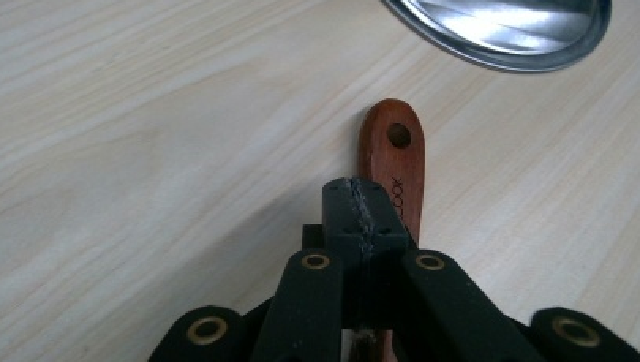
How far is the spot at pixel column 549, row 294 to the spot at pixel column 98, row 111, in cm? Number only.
17.5
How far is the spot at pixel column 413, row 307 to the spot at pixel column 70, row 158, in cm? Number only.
11.4
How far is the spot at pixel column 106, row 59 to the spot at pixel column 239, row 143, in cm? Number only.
5.7
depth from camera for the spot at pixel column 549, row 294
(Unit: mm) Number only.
126
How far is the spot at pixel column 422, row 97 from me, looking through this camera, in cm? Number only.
14.5
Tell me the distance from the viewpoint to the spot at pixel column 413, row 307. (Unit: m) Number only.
0.065
